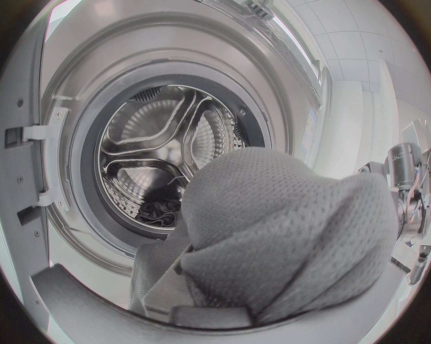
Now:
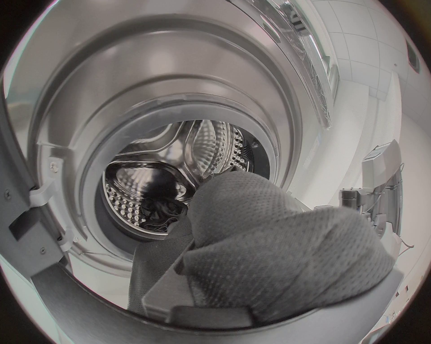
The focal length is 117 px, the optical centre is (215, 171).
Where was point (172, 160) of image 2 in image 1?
[172, 161]
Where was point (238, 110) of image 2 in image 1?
[216, 70]
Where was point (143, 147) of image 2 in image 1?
[144, 145]
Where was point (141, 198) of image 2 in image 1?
[141, 201]
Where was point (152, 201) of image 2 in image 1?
[151, 204]
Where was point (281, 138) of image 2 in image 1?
[269, 105]
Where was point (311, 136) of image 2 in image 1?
[303, 109]
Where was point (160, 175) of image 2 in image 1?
[160, 177]
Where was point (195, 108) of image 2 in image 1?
[178, 65]
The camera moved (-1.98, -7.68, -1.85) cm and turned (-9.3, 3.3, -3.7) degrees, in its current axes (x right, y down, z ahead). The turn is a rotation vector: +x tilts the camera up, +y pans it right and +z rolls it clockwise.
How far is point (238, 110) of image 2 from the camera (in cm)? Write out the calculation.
Same point in image 1: (216, 70)
Lens distortion: too large to triangulate
Depth by eye ≈ 11.1 cm
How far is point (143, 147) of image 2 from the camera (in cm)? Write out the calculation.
Same point in image 1: (144, 145)
Lens distortion: too large to triangulate
Depth by eye ≈ 33.0 cm
